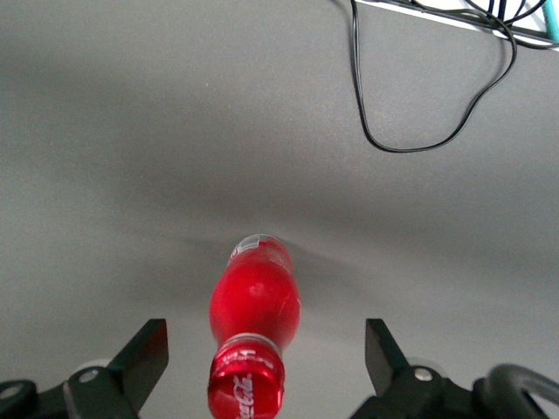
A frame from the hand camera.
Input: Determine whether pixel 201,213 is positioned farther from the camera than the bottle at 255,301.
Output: Yes
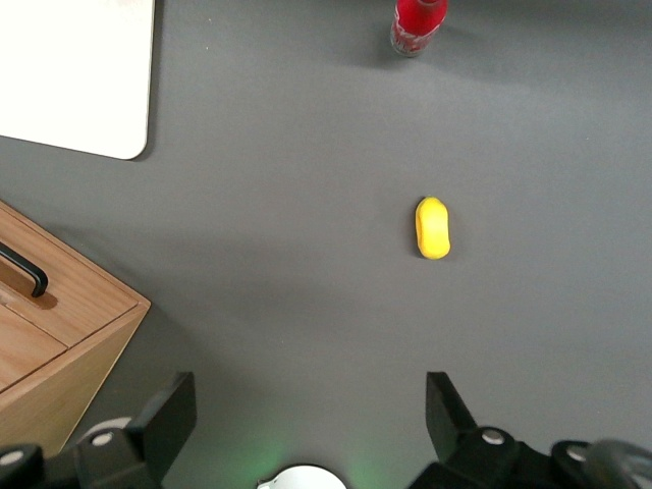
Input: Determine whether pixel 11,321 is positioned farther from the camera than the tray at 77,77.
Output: No
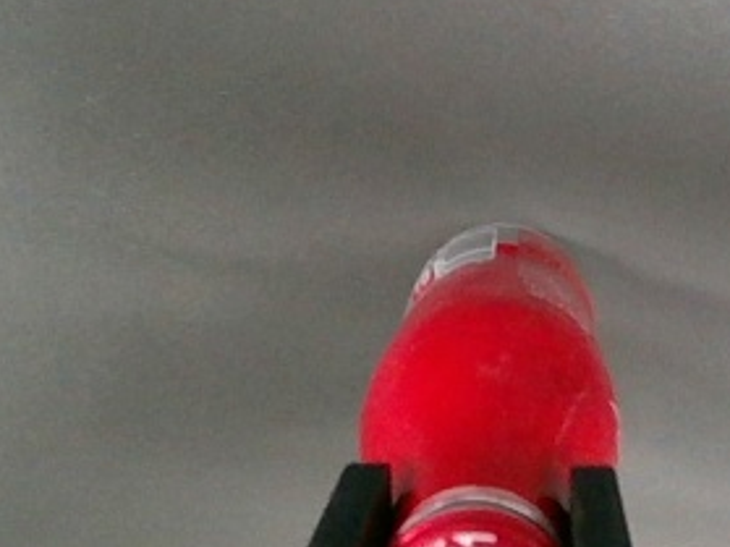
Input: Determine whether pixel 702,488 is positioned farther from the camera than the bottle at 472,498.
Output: Yes
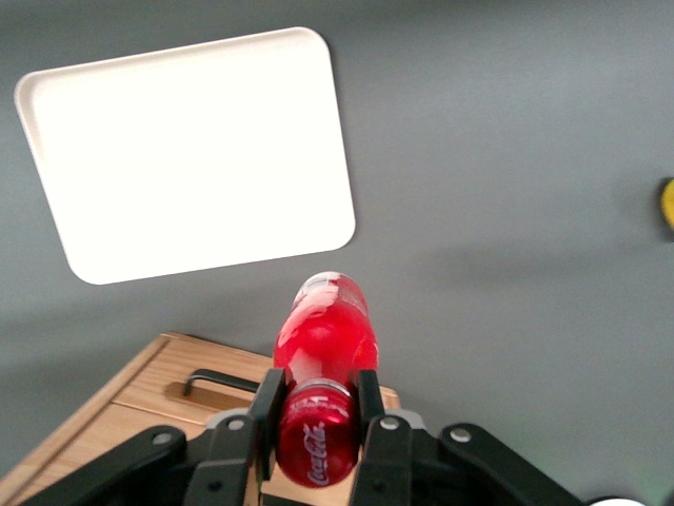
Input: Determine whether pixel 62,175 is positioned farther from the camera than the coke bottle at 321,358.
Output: Yes
